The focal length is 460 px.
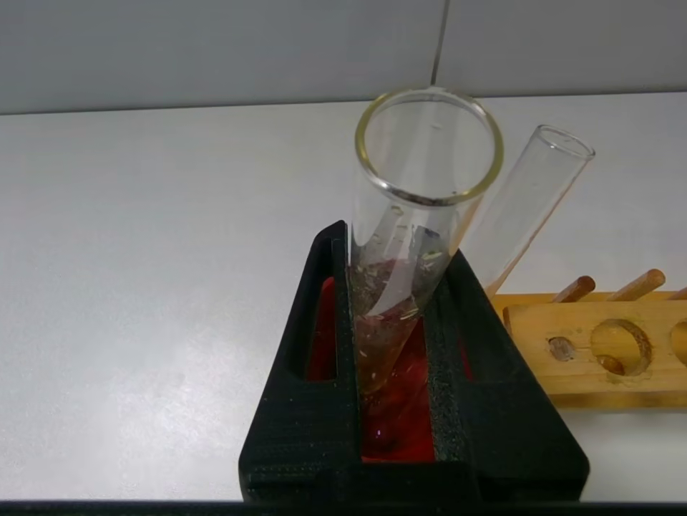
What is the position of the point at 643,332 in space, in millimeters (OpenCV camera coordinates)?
(117, 29, 179)

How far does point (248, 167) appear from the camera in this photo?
1.070ft

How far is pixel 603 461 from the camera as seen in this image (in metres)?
0.241

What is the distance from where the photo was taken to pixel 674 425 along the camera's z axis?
9.70 inches

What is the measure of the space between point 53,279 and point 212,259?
107 millimetres

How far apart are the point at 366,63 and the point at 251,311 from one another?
0.599ft

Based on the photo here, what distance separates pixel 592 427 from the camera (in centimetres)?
24.8

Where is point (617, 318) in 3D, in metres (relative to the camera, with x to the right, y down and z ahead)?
(0.108, 0.024, 0.181)

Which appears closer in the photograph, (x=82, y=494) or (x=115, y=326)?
(x=82, y=494)

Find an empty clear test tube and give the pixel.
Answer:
[400,221]

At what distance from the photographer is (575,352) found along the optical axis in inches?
6.97

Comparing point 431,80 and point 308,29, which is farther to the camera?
point 431,80

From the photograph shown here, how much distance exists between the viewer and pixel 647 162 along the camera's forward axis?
1.019ft

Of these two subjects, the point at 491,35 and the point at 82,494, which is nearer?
the point at 82,494

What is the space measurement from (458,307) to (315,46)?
9.96 inches

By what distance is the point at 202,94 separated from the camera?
0.341 meters

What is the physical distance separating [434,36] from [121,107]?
0.787 feet

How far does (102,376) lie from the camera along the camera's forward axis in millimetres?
273
